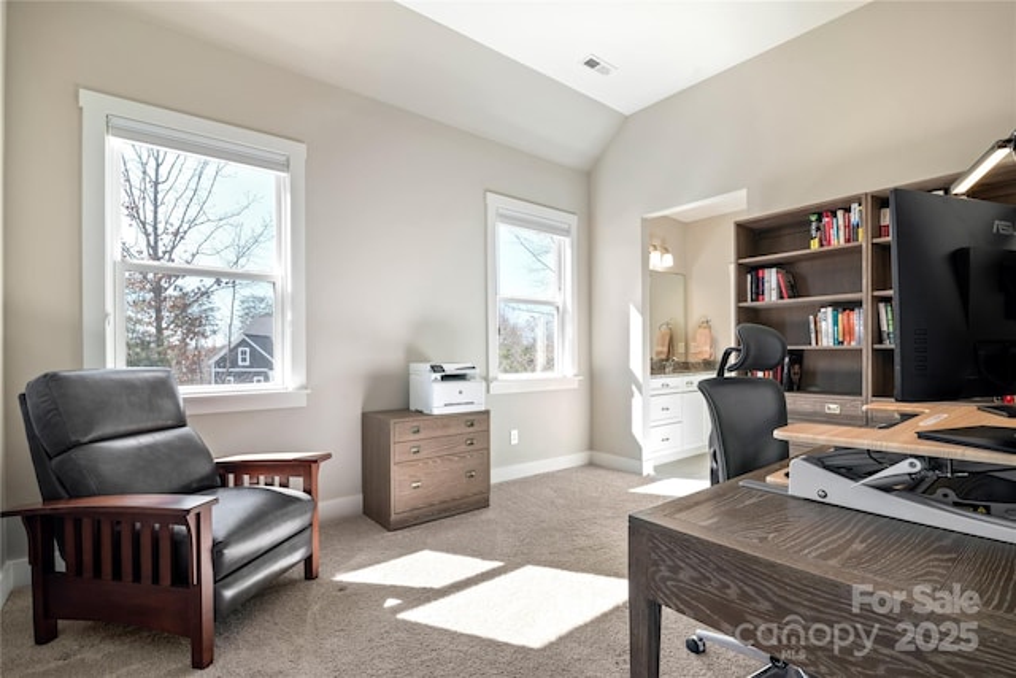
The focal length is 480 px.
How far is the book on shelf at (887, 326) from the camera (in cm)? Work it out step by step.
Edge pixels: (885, 301), (888, 345)
Actual size ≈ 25.8 cm
Apparent size = √((888 - 885)² + (345 - 301)²) = 44 px
Depth = focal length × actual size / apparent size = 480 × 25.8 / 44 = 281.5 cm
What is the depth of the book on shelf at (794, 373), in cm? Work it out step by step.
Edge pixels: (795, 350), (791, 391)
Actual size ≈ 28.2 cm
Apparent size = √((795 - 791)² + (391 - 350)²) = 41 px
Depth = focal length × actual size / apparent size = 480 × 28.2 / 41 = 330.1 cm
